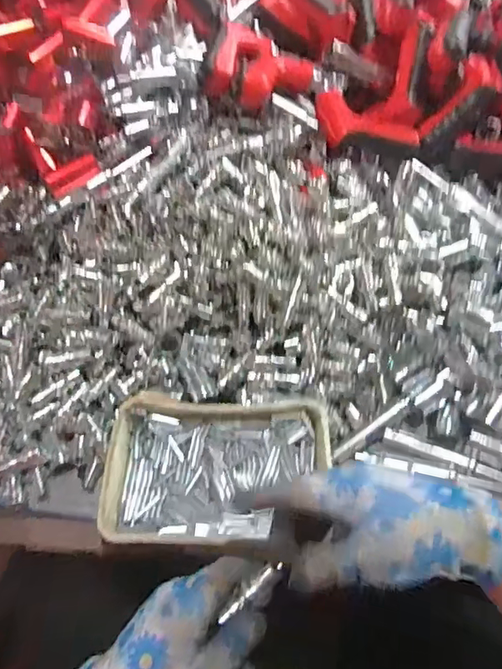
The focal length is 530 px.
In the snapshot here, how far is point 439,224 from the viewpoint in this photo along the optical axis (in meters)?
0.621

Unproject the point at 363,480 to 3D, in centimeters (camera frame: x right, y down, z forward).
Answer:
(7.3, 9.3, 34.3)

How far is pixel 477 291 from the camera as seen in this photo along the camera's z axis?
0.543 meters

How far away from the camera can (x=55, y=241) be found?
584 mm

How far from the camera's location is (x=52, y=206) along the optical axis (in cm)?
58.0

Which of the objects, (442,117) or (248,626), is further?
(442,117)

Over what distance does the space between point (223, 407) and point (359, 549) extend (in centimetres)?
23.6

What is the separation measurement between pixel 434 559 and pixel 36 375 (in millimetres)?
408

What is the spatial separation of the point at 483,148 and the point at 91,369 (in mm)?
535

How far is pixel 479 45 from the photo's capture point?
66.6 centimetres

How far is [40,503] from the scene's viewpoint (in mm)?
512

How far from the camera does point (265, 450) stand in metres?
0.527

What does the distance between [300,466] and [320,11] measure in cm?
54.8

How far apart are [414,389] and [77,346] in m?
0.340

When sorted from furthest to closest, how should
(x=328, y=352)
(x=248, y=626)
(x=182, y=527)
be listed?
1. (x=328, y=352)
2. (x=182, y=527)
3. (x=248, y=626)

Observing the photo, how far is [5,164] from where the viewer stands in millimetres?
610

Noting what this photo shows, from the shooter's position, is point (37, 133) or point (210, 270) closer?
point (210, 270)

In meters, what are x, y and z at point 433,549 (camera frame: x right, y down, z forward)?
(0.108, 0.128, 0.318)

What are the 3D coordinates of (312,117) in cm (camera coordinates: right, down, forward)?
(7.5, -26.6, 64.8)

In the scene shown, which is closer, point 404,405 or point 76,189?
point 404,405

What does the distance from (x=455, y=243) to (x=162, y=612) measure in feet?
1.551

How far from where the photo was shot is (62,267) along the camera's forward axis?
1.904 feet

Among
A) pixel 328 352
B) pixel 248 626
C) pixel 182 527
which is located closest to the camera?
pixel 248 626
